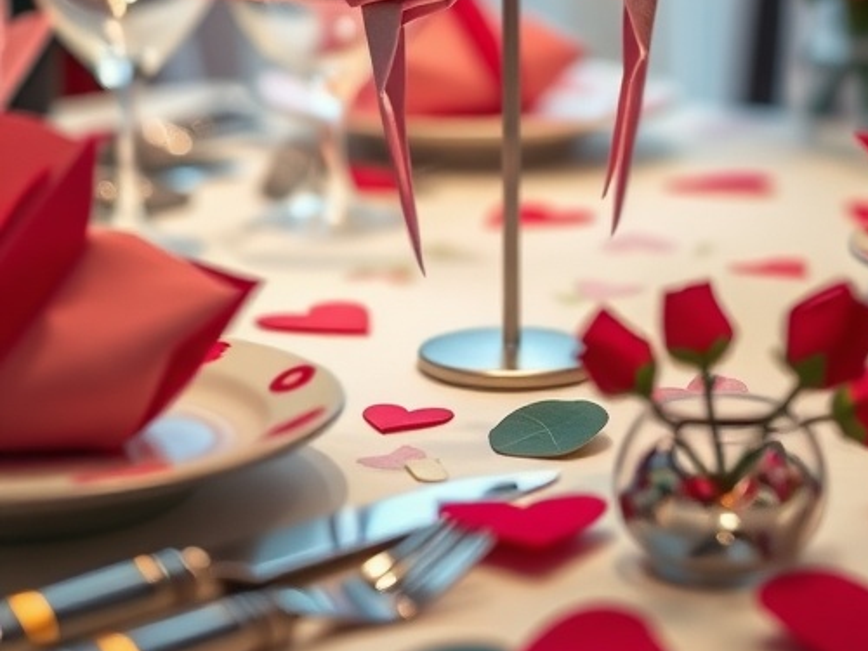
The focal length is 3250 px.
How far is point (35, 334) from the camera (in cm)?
134.8
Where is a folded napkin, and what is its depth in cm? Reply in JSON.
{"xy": [474, 61], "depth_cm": 191.0}
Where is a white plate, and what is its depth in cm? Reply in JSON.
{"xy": [540, 127], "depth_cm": 189.0}
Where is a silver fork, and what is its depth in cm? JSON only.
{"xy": [243, 629], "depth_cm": 123.2}
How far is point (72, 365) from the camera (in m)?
1.336
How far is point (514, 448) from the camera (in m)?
1.405
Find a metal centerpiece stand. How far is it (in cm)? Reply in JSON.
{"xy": [509, 339], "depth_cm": 151.2}
